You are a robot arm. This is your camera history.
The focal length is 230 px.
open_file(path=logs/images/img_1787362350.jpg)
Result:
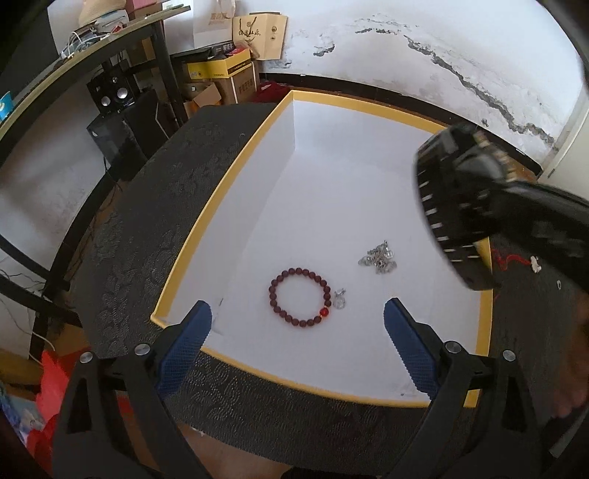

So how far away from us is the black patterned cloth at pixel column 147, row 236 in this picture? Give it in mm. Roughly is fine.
The camera is 276mm from the black patterned cloth at pixel column 147, row 236.
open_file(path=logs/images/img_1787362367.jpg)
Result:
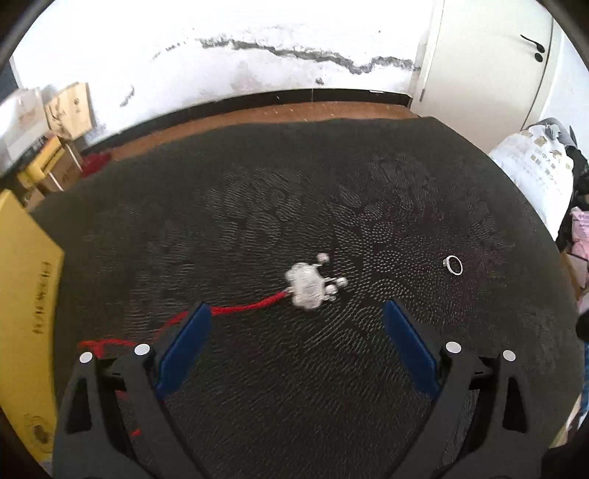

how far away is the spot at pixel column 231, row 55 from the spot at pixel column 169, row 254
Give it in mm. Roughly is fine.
Close to 1310mm.
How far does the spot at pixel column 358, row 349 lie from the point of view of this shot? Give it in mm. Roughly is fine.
The spot at pixel column 358, row 349 sits about 124mm away.
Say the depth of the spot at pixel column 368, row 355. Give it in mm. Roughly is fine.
Maybe 122mm.
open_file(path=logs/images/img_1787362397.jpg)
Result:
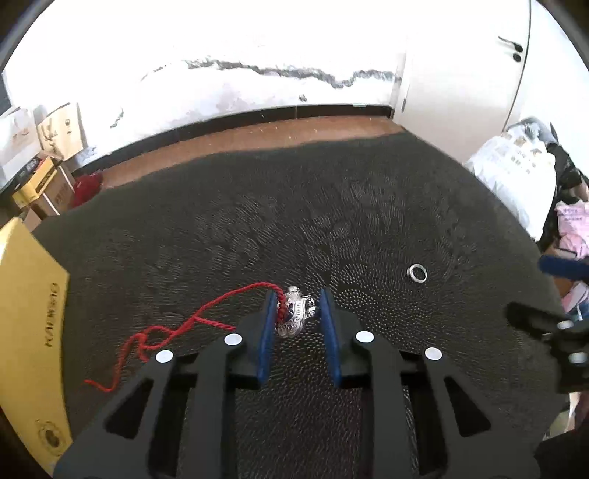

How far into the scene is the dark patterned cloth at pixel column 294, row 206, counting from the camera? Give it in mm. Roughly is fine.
I'd estimate 238mm.
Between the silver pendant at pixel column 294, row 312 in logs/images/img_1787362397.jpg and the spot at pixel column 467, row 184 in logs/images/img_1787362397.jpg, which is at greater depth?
The spot at pixel column 467, row 184 in logs/images/img_1787362397.jpg sits farther back.
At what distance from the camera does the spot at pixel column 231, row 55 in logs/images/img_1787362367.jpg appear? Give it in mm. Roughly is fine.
It's roughly 918mm from the lens.
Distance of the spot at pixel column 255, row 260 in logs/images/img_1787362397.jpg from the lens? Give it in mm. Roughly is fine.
Around 195mm.
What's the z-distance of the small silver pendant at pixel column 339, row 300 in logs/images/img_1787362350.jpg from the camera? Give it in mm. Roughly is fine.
229mm from the camera.
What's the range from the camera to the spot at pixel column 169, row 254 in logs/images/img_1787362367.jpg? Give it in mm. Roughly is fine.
Its depth is about 159mm.
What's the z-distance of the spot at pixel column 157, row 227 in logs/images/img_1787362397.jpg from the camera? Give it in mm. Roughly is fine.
Looks like 216mm.
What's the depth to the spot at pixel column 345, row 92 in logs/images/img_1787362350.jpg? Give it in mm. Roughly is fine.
Roughly 1288mm.
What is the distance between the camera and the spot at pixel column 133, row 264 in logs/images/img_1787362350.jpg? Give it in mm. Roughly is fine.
It's 255mm away.
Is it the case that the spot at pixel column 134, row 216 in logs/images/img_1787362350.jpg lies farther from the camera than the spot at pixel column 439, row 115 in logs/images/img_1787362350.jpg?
No
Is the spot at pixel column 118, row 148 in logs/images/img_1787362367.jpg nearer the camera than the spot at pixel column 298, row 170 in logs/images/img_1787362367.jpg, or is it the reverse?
The spot at pixel column 298, row 170 in logs/images/img_1787362367.jpg is closer.
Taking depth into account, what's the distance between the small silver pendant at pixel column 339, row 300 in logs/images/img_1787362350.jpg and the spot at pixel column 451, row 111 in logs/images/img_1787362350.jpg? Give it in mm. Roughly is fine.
Around 1627mm.
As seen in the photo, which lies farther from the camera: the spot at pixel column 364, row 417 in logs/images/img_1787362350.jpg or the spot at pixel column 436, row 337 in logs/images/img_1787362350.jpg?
My answer is the spot at pixel column 364, row 417 in logs/images/img_1787362350.jpg.
